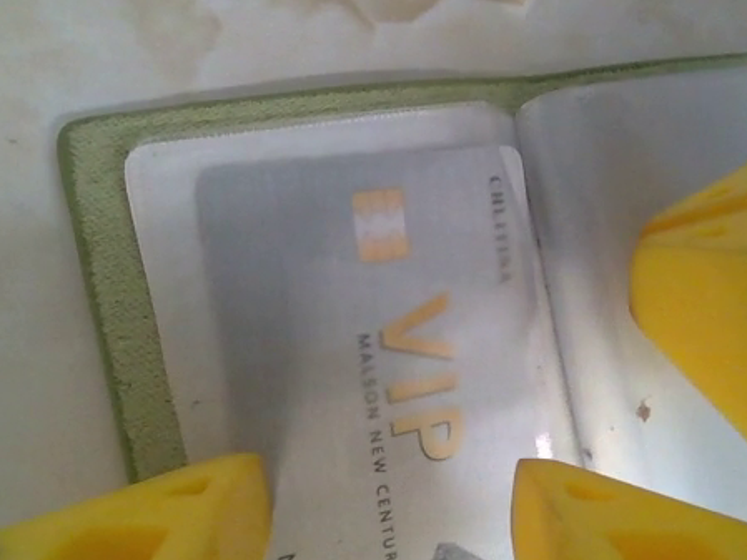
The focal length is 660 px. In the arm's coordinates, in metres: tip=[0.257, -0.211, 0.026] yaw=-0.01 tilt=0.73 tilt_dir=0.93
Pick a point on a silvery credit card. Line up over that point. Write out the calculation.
Silvery credit card: pixel (361, 313)
Spot straight below the gripper: (345, 470)
Offset right in the picture ~ 0.002 m
Offset up in the picture ~ 0.025 m
Picture right, in the arm's axes = (cos(yaw), sin(yaw)) = (cos(-0.01), sin(-0.01)) = (1.000, -0.010)
Picture up, in the arm's axes = (-sin(yaw), cos(yaw)) = (0.010, 1.000)
Move = offset right * picture right + offset up * picture up = 0.002 * (1.000, -0.010) + 0.025 * (0.010, 1.000) = (0.002, 0.025) m
Target = tip + move = (0.257, -0.211) + (0.002, 0.025) = (0.259, -0.186) m
Length of the move = sqrt(0.002**2 + 0.025**2) = 0.025 m
Lined up to begin with (within 0.02 m)? 0.025 >= 0.02, so no
